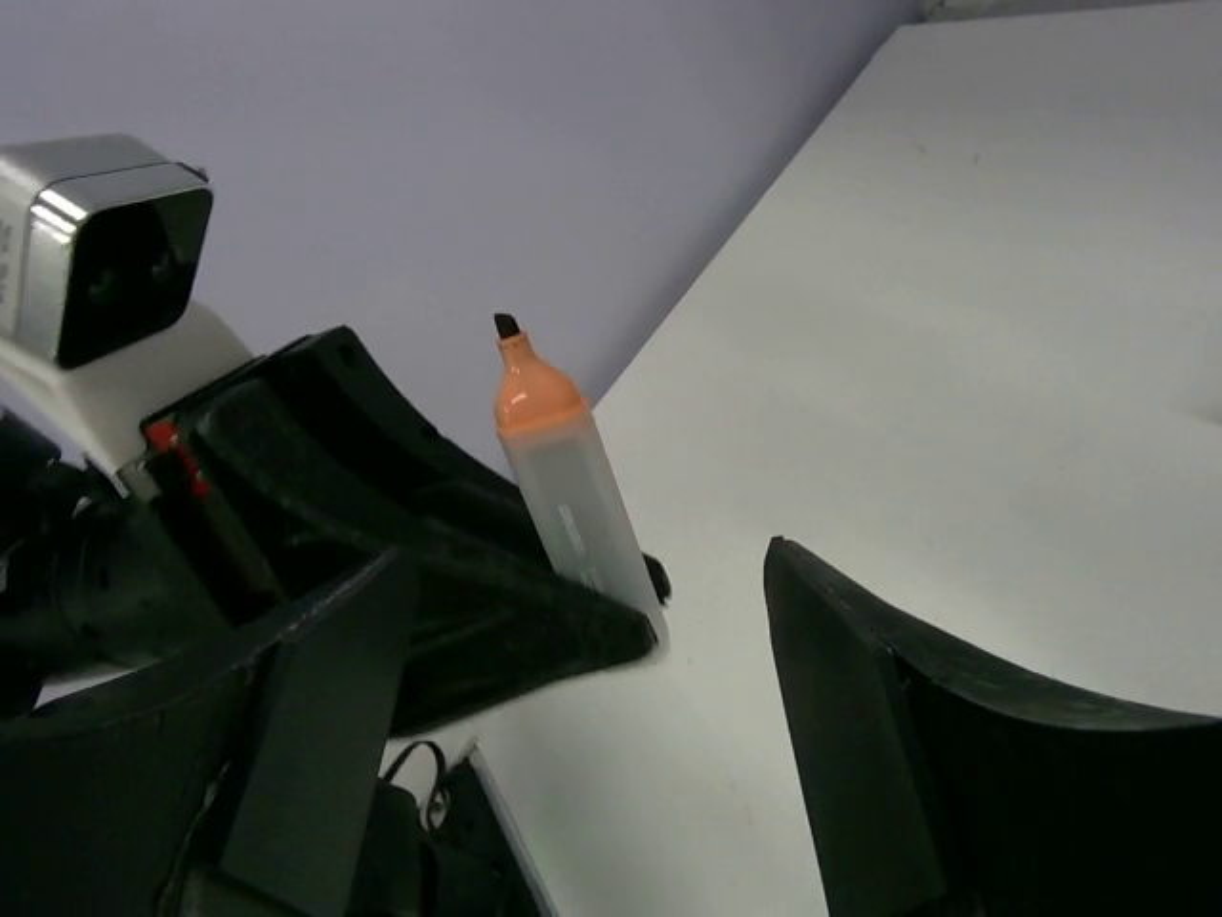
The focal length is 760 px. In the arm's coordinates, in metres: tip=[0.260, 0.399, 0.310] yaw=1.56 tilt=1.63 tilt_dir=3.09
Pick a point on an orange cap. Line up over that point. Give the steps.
Orange cap: pixel (541, 400)
Going straight down, the gripper lands at: (1020, 878)
Error right in the picture ≈ -0.009 m
Error up in the picture ≈ 0.047 m
Picture right, in the arm's axes = (cos(yaw), sin(yaw)) = (cos(1.56), sin(1.56)) = (0.011, 1.000)
Picture up, in the arm's axes = (-sin(yaw), cos(yaw)) = (-1.000, 0.011)
Move = error right × picture right + error up × picture up = -0.009 × (0.011, 1.000) + 0.047 × (-1.000, 0.011) = (-0.047, -0.008) m
Goal = tip + move = (0.260, 0.399) + (-0.047, -0.008) = (0.213, 0.391) m
Distance to move = √((-0.047)² + (-0.008)²) = 0.048 m
Lined up before the move (within 0.02 m)? 0.048 ≥ 0.02, so no
